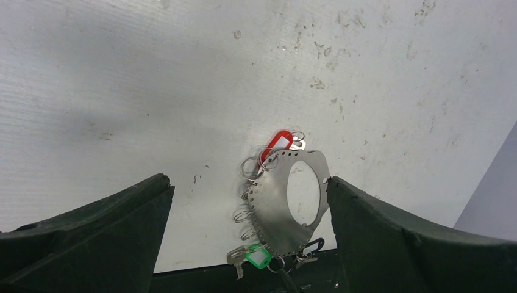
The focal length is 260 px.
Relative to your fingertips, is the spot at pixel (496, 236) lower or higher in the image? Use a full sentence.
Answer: In the image, the spot at pixel (496, 236) appears lower than the fingertips.
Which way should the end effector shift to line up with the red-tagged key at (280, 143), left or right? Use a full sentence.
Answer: To center on the red-tagged key at (280, 143), the arm must translate right.
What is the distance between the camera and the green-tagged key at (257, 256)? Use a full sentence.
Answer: The z-distance from the camera to the green-tagged key at (257, 256) is 32.7 cm.
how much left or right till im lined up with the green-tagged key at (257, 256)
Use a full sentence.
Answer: The side-to-side move that centers the gripper on the green-tagged key at (257, 256) is 0.6 cm right.
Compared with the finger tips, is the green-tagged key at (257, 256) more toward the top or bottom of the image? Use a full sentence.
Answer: The green-tagged key at (257, 256) is closer to the bottom edge than the finger tips.
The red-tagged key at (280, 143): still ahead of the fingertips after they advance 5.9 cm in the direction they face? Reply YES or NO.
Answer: YES
